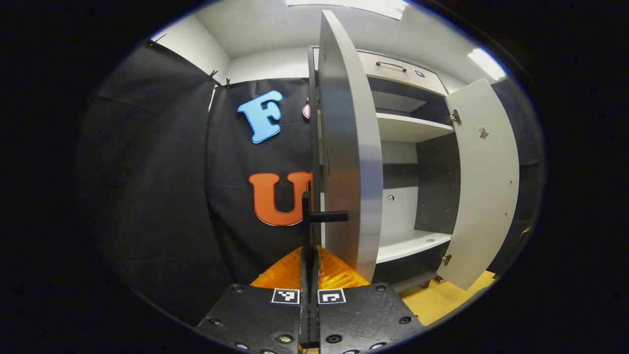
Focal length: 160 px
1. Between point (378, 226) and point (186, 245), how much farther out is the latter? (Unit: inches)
Roughly 15.1 inches.
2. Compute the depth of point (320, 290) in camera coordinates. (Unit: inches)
Roughly 2.6 inches.
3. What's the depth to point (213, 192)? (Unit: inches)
Roughly 26.8 inches.
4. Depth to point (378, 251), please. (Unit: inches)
Roughly 16.7 inches.
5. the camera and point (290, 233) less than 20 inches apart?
Nope.
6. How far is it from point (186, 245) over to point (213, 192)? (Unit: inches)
Roughly 13.2 inches.
